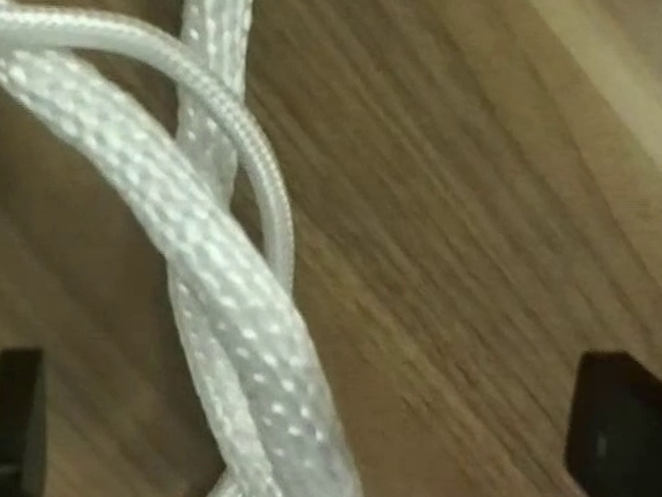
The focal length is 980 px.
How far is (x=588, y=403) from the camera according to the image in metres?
0.167

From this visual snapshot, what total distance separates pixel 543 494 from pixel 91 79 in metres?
0.151

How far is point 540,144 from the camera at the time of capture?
0.742ft

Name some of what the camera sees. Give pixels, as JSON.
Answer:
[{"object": "thick white braided rope", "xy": [124, 149]}]

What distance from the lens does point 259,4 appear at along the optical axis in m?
0.209

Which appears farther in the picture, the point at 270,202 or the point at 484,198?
the point at 484,198

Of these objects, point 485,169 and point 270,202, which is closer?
point 270,202

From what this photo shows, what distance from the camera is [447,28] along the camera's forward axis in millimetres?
216

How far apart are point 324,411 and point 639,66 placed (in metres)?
0.110

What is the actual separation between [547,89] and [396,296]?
0.055 m

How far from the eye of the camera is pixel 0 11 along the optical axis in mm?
166

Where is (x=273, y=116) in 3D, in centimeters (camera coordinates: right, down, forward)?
(-1.3, -2.9, 21.7)

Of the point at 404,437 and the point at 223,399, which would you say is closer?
the point at 223,399

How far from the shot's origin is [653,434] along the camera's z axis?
149 millimetres

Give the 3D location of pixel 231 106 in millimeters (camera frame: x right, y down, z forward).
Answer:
(-19, -26, 184)

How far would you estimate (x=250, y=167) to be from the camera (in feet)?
0.638

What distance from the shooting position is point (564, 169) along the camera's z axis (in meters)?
0.228

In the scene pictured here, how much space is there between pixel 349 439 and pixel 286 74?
88 millimetres
